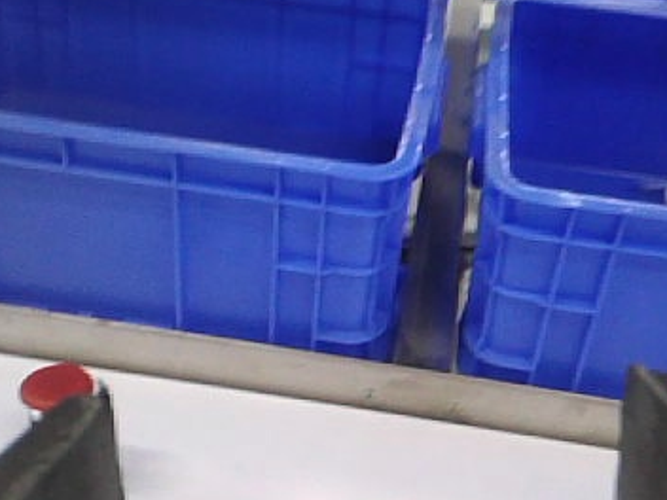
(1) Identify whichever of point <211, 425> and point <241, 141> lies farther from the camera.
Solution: point <241, 141>
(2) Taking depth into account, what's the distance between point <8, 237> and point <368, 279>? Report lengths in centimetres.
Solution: approx. 23.8 cm
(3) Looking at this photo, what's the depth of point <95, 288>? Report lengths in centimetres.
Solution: approx. 63.3 cm
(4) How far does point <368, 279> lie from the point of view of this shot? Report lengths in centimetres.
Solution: approx. 59.0 cm
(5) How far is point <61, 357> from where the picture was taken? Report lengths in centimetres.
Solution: approx. 65.3 cm
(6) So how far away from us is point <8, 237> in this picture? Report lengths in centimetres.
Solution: approx. 61.9 cm
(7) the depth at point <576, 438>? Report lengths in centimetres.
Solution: approx. 61.7 cm
